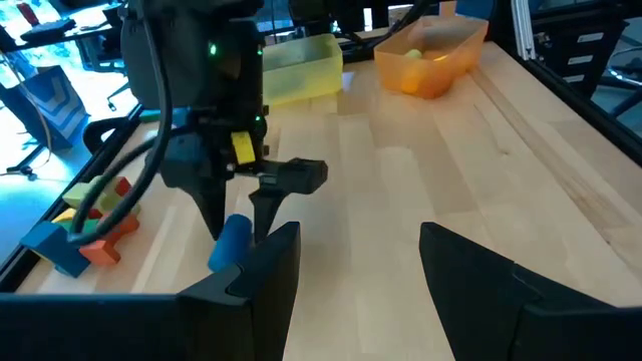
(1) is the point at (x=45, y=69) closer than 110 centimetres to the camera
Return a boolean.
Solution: false
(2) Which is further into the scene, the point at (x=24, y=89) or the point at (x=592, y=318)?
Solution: the point at (x=24, y=89)
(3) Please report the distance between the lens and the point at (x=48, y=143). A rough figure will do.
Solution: 239 centimetres
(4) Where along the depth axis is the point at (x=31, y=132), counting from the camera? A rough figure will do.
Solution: 234 centimetres
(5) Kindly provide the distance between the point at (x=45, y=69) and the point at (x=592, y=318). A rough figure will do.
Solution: 320 centimetres
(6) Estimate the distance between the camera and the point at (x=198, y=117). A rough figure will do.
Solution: 25 centimetres
